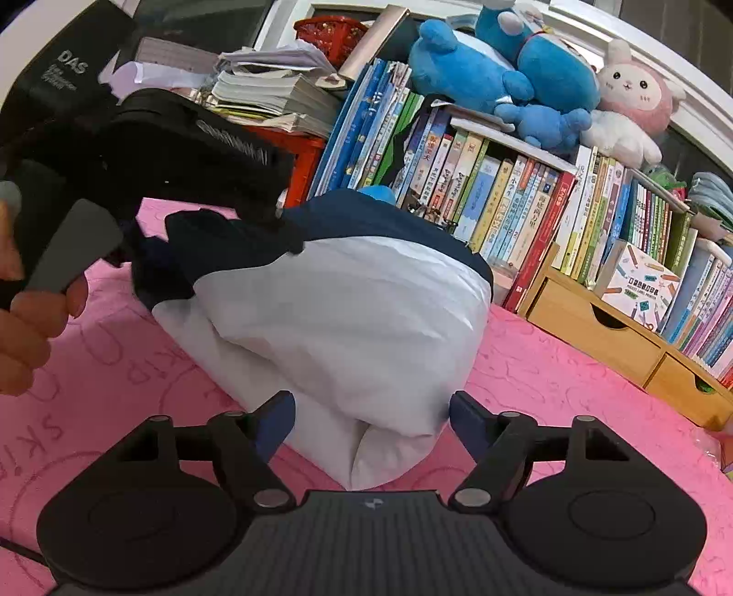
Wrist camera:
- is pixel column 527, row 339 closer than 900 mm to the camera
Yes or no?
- Yes
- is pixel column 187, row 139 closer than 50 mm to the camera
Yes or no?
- No
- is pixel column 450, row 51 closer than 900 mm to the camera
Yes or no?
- Yes
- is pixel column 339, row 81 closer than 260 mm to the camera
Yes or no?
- No
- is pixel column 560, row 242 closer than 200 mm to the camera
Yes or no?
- No
